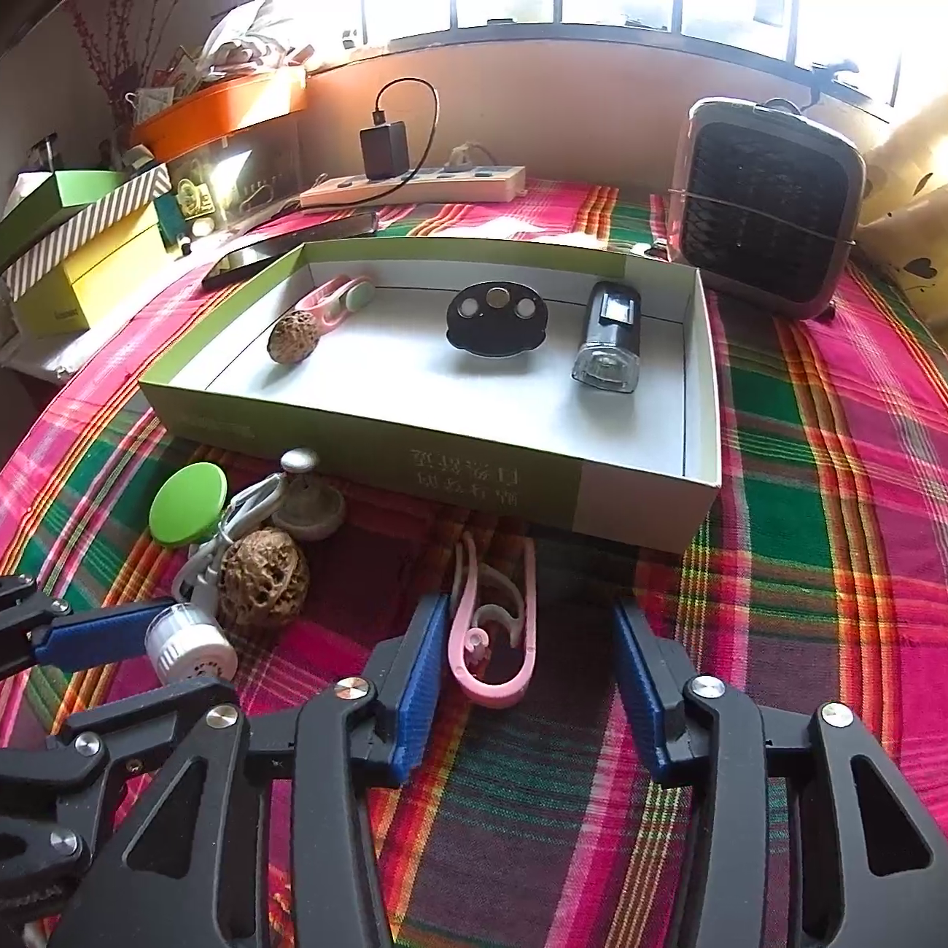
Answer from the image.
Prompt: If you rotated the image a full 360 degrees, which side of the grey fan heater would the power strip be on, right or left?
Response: Left

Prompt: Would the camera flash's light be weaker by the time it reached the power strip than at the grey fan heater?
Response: Yes

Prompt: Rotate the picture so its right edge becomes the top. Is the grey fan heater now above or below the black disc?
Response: Above

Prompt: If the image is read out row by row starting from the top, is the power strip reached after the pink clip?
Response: No

